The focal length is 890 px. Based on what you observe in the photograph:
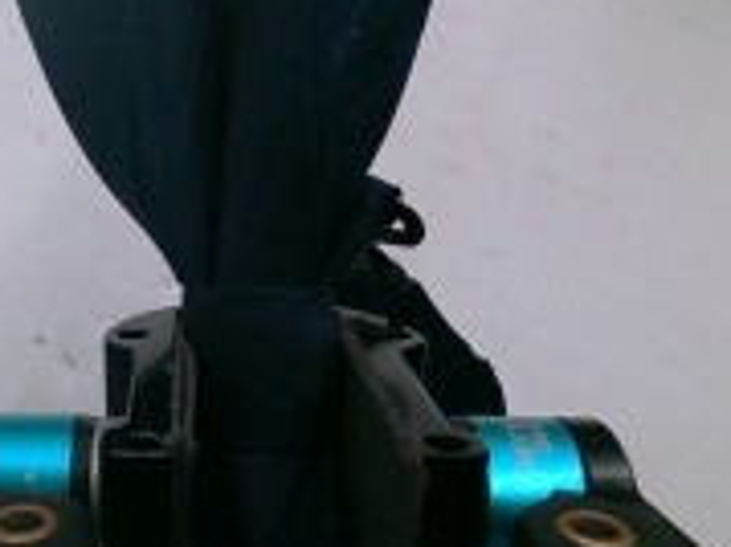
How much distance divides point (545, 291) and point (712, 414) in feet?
0.16

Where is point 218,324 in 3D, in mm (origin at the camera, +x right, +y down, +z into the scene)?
(-16, 6, 96)

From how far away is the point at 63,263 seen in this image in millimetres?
223

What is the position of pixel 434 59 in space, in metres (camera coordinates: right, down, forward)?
(0.019, -0.064, 0.281)

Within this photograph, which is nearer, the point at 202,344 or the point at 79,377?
the point at 202,344

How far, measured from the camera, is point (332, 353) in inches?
3.89

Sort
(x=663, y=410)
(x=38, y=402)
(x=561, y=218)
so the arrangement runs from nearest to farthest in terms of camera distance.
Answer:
(x=38, y=402)
(x=663, y=410)
(x=561, y=218)

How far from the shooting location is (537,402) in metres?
0.23

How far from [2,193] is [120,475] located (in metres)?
0.18

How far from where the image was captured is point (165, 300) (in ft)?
0.73

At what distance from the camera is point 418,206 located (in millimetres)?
253

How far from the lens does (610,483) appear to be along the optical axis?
0.287ft

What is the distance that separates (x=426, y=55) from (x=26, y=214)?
12.9 centimetres

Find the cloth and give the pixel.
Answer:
(234, 120)

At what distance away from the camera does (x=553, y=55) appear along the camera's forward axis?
29.0cm

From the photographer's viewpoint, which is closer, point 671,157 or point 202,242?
point 202,242

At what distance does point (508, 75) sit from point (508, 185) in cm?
4.0

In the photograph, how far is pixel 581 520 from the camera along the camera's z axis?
3.07 inches
